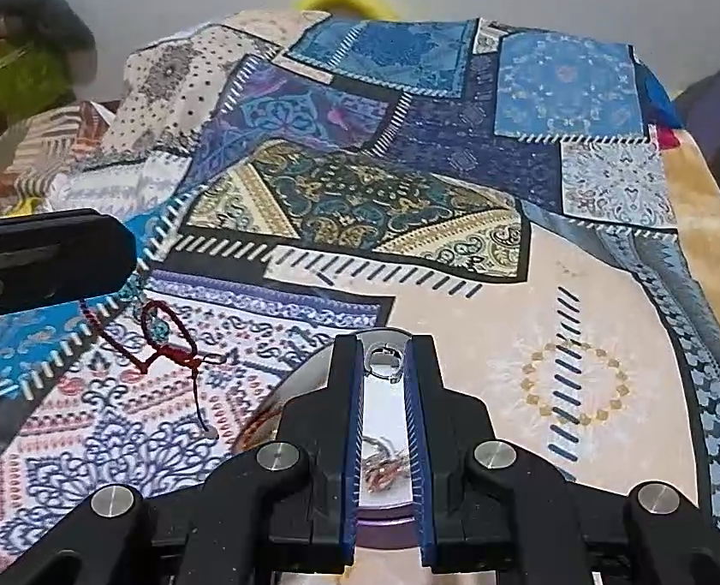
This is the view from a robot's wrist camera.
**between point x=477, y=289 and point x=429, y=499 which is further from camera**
point x=477, y=289

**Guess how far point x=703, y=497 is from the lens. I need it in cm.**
18.0cm

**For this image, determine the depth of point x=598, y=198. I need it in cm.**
51.1cm

